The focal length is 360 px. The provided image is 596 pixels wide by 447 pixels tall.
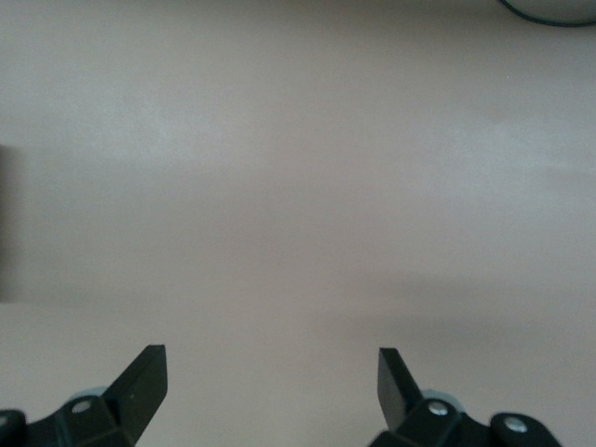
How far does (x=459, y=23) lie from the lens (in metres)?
0.555

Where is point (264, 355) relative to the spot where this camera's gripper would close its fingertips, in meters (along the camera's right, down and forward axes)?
(-0.049, 0.156, 0.431)

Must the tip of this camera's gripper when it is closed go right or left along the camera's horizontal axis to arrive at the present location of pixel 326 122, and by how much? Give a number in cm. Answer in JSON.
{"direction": "right", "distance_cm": 5.2}

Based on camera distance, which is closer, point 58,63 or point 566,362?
point 58,63

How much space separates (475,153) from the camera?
0.573 meters

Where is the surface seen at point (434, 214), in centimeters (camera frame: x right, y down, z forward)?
(21.6, -1.7, 58.0)

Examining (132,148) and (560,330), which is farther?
(560,330)

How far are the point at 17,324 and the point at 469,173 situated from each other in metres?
0.773

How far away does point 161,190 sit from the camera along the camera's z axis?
0.568m

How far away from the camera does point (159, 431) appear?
603 millimetres

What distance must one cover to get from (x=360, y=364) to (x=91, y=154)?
55.0 centimetres

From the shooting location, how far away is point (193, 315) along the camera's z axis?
586mm

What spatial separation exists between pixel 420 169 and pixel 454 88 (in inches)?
5.45

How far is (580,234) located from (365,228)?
0.358 m

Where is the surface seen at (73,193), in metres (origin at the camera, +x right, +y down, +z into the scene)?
(-0.359, -0.050, 0.565)

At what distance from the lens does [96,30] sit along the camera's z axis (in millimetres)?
544

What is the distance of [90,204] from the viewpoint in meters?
0.567

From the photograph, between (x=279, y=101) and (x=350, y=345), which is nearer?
(x=279, y=101)

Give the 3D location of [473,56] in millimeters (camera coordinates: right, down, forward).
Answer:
(271, -264, 559)

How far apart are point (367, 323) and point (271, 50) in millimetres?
460

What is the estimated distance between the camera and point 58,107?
1.814ft

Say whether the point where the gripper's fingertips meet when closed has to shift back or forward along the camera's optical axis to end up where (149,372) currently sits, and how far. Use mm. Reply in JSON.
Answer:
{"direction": "back", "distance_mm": 32}

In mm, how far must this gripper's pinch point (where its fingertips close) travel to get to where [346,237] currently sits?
427

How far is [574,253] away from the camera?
23.26 inches

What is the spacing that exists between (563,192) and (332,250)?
38.9 cm
